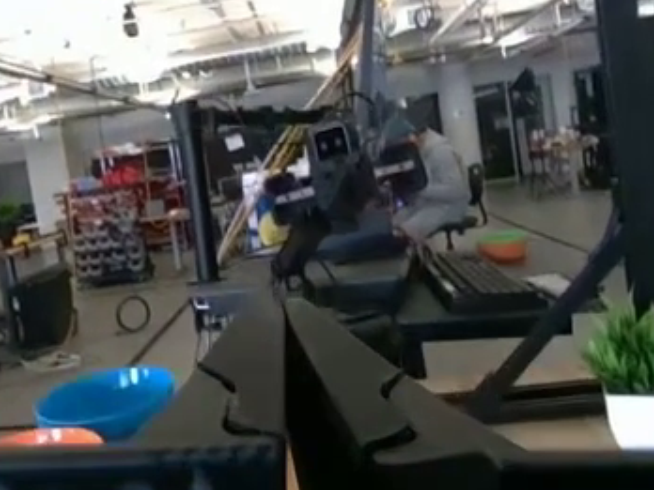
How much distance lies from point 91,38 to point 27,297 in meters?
2.28

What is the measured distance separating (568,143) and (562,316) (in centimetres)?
453.3

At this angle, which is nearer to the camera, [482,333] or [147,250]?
[482,333]

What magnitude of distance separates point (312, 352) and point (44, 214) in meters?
5.21

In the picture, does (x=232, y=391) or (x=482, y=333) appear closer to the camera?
(x=232, y=391)

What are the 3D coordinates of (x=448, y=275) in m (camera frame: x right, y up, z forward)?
(0.306, -0.076, 1.654)

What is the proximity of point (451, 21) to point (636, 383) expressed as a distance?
4.66m

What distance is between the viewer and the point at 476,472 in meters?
0.04

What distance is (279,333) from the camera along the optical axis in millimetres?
88

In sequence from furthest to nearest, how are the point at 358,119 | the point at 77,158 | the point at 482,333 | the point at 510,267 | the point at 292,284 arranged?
the point at 77,158 → the point at 510,267 → the point at 482,333 → the point at 292,284 → the point at 358,119

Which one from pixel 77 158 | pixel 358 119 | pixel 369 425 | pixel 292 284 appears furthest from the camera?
pixel 77 158

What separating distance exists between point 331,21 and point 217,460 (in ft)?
17.98

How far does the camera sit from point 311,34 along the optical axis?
5.14m

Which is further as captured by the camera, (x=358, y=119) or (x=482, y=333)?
(x=482, y=333)

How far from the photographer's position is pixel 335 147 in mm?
716

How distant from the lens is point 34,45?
4.57 m

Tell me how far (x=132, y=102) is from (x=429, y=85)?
8.056 feet

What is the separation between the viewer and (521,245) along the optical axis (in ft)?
6.57

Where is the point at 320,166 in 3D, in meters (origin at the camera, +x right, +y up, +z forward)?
(-0.010, 0.095, 0.732)

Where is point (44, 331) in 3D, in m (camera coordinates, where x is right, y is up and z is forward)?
(-1.862, -0.575, 3.805)

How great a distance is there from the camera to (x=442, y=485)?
0.159ft

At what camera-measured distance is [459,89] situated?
507.9 cm

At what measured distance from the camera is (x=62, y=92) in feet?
15.70
